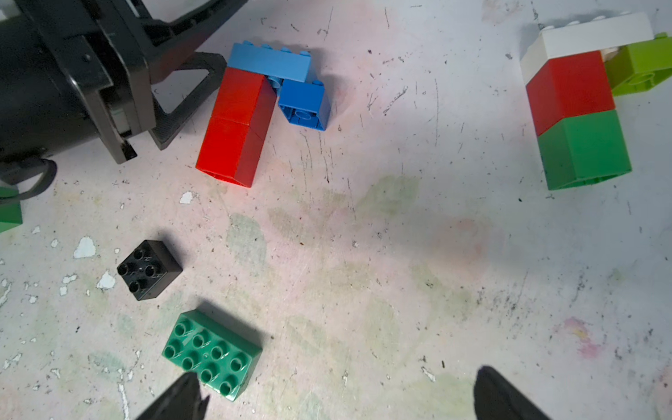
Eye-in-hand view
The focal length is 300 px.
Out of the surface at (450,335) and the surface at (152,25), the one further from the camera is the surface at (450,335).
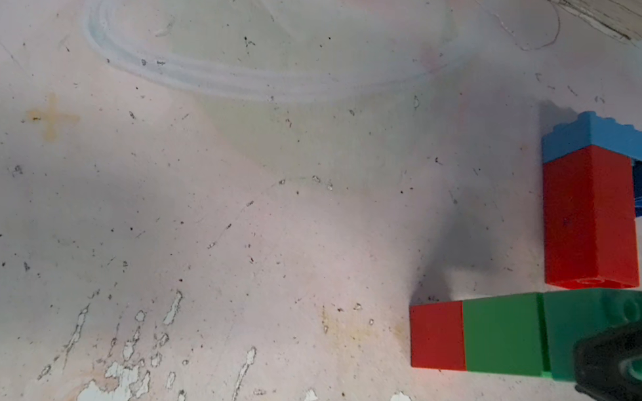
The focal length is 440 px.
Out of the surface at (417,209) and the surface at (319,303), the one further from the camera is the surface at (417,209).
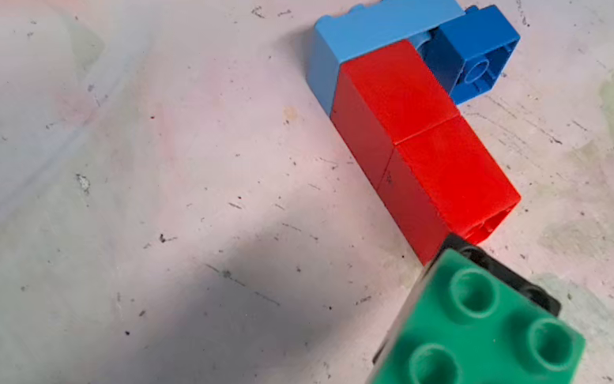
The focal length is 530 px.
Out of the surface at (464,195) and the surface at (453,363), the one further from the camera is the surface at (464,195).
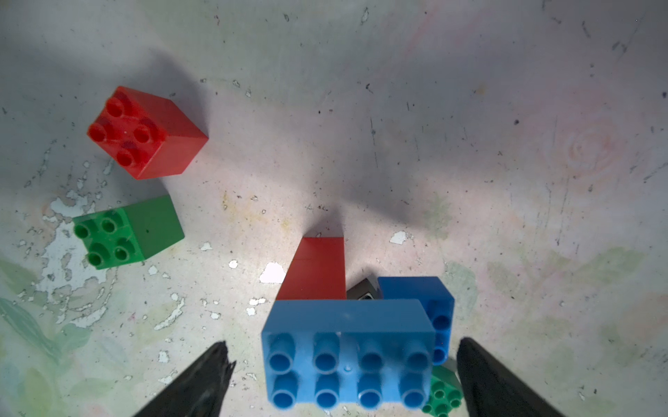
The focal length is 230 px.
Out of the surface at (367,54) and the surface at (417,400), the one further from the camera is the surface at (367,54).
